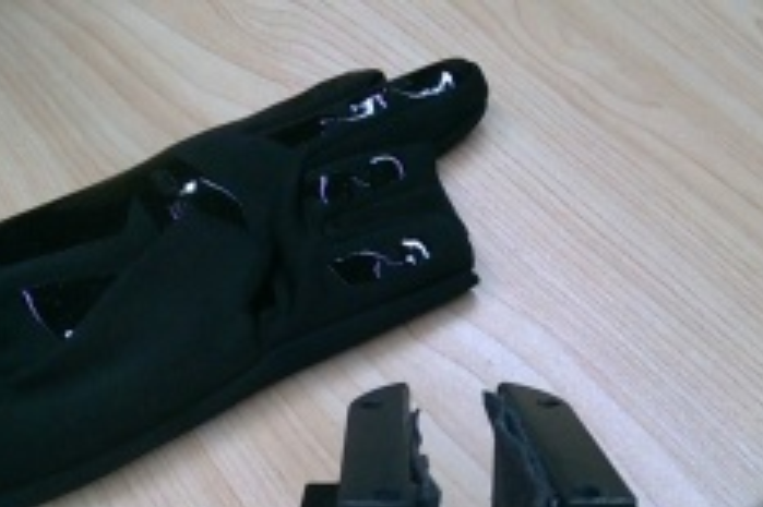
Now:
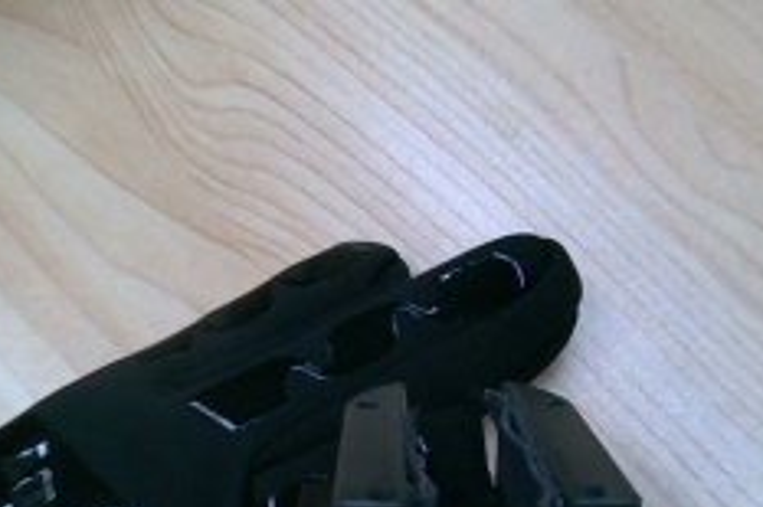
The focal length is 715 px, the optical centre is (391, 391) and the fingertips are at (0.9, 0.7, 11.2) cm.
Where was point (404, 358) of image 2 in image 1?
[387, 116]
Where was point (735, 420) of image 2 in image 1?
[579, 170]
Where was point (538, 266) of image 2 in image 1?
[463, 76]
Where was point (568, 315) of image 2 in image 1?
[480, 100]
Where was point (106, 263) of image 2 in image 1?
[197, 89]
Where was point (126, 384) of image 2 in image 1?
[224, 134]
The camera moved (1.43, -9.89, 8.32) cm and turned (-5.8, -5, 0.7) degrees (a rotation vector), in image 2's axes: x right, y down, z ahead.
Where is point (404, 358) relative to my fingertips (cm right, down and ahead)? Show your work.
In image 1: (387, 116)
Lens distortion: small
Without the rotation = (387, 116) rotated by (5.8, 5, -0.7) degrees = (447, 28)
Parallax in y = 28 - 358 = -330 px
Pixels from centre = 28 - 391 = -363 px
Depth = (focal length * move down - pixels from centre * move ahead) / parallax = (715 * (-9.89) - (-363) * 8.32) / (-330) = (-7071.35 - (-3020.16)) / (-330) = -4051.19 / (-330) = 12.3 cm
Right of the camera = (x - centre x) * depth / focal length = (404 - 391) * 12.3 / 715 = 0.2 cm
Down from the camera = (y - centre y) * depth / focal length = (358 - 391) * 12.3 / 715 = -0.6 cm
Offset = (right, down, depth) - fingertips = (0.2, -0.6, 12.3) - (0.9, 0.7, 11.2) = (-0.7, -1.3, 1.1) cm
Between the fingers? maybe
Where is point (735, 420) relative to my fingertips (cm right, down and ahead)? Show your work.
In image 1: (579, 170)
Lens distortion: small
Without the rotation = (579, 170) rotated by (5.8, 5, -0.7) degrees = (653, 77)
Parallax in y = 77 - 420 = -343 px
Pixels from centre = 77 - 391 = -314 px
Depth = (focal length * move down - pixels from centre * move ahead) / parallax = (715 * (-9.89) - (-314) * 8.32) / (-343) = (-7071.35 - (-2612.48)) / (-343) = -4458.87 / (-343) = 13.0 cm
Right of the camera = (x - centre x) * depth / focal length = (735 - 391) * 13.0 / 715 = 6.3 cm
Down from the camera = (y - centre y) * depth / focal length = (420 - 391) * 13.0 / 715 = 0.5 cm
Offset = (right, down, depth) - fingertips = (6.3, 0.5, 13.0) - (0.9, 0.7, 11.2) = (5.4, -0.2, 1.8) cm
Between the fingers? no
